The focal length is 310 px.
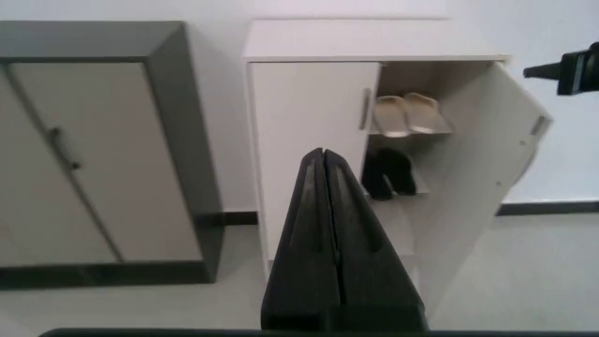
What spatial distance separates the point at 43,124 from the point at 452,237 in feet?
3.250

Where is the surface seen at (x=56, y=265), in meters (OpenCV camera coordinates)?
(-0.738, 0.280, 0.921)

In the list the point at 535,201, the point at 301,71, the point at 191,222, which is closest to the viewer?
the point at 301,71

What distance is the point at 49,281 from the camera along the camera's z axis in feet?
3.163

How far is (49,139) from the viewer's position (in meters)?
0.648

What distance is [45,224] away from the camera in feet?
2.614

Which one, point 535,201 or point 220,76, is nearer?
point 220,76

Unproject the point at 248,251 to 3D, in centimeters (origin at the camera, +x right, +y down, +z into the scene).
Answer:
(-18.0, 27.9, 108.9)

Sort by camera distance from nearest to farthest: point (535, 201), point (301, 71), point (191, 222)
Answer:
point (301, 71)
point (191, 222)
point (535, 201)

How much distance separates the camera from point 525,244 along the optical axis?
3.718ft

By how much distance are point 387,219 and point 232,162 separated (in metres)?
0.555

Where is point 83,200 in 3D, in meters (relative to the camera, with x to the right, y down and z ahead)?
(-0.534, 0.068, 0.751)

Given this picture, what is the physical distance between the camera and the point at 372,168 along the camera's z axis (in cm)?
90.7

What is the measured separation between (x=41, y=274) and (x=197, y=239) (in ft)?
1.788

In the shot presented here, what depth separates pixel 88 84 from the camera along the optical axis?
0.579m

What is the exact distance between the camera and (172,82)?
667mm

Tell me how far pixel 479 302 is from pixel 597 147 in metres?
0.698

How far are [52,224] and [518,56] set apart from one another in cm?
135.1

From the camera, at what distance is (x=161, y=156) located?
681 mm

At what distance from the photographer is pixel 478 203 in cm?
69.4

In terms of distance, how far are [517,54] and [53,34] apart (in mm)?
1158

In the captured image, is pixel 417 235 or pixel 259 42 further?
pixel 417 235

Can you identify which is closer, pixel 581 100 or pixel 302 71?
pixel 302 71
